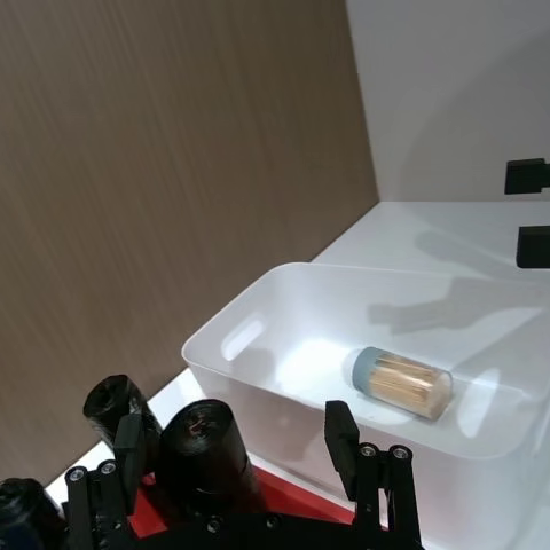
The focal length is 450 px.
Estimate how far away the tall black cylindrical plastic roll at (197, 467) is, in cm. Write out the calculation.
True size: about 6.1 cm
Opposite edges: (157, 482), (244, 450)
Size in the image = sqrt((244 - 157)^2 + (482 - 450)^2) = 93 px
Depth = focal length * true size / size in the image = 450 * 6.1 / 93 = 29.5 cm
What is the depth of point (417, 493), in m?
0.303
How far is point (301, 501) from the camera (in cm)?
31.9
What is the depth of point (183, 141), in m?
0.584
